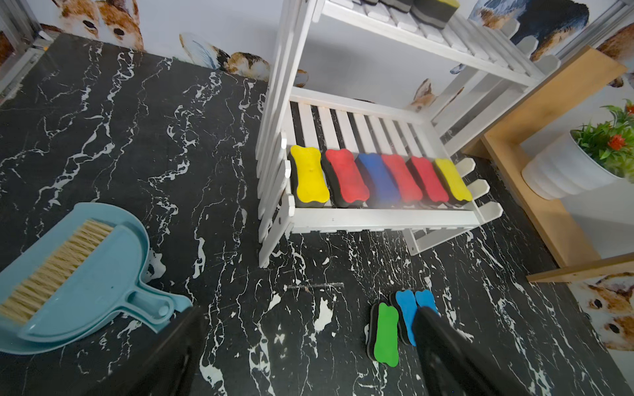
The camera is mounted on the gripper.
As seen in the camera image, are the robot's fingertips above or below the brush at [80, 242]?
below
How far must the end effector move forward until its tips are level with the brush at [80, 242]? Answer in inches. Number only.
5.8
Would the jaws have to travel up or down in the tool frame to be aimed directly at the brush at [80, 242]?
down
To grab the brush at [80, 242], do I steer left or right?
left
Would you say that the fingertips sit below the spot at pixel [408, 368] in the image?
no
